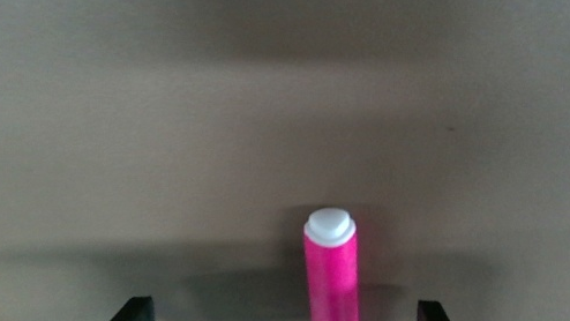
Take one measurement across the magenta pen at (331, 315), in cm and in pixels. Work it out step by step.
True size ≈ 1.6 cm
Edges: (310, 316), (358, 314)
Size in pixels = √((358 - 310)² + (316 - 314)²) = 48 px
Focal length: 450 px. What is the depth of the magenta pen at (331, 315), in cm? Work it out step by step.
Distance = focal length × true size / size in pixels = 450 × 1.6 / 48 = 15.0 cm
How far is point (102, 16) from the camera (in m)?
0.12
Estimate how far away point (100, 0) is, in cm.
11.5
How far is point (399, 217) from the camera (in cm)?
13.9
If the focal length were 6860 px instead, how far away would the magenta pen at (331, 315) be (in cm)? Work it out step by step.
Distance = focal length × true size / size in pixels = 6860 × 1.6 / 48 = 228.7 cm
